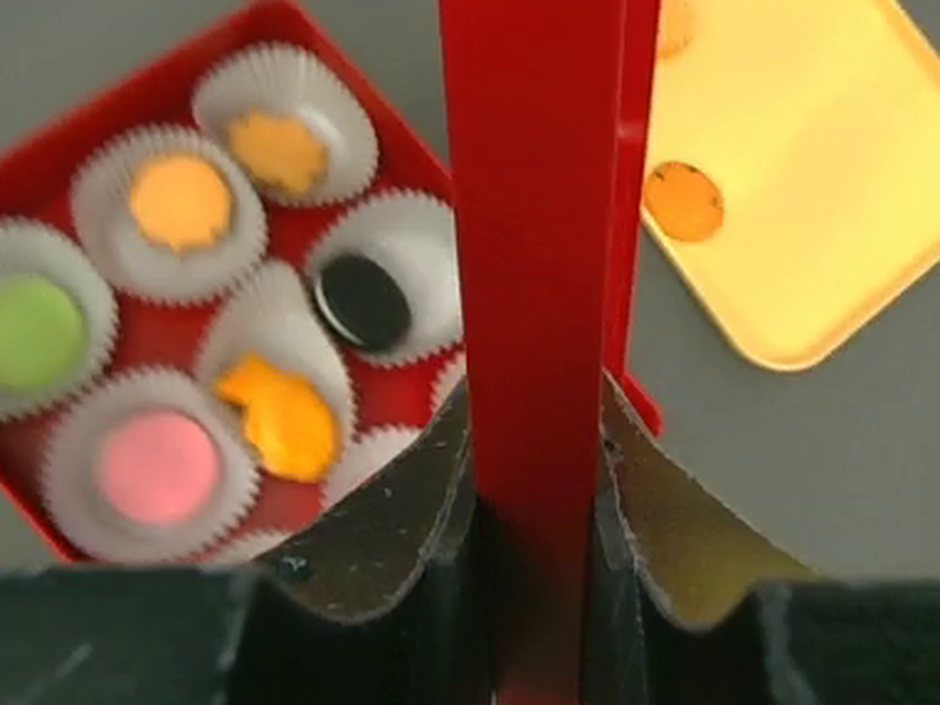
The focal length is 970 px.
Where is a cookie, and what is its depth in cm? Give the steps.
Pixel: (176, 200)
Edge pixels: (131, 203), (230, 203)
Span in the image = 230 - 131 = 99 px
True span: about 4.0 cm
Depth = focal length * true span / span in the image = 970 * 4.0 / 99 = 39.2 cm
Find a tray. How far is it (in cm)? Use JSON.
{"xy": [837, 149], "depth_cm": 53.6}
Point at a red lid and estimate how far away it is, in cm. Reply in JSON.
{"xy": [544, 25], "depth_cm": 6.4}
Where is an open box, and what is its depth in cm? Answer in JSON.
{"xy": [25, 149], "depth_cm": 36.3}
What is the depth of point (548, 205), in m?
0.074
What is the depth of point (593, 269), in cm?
7.9
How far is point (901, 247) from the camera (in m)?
0.530
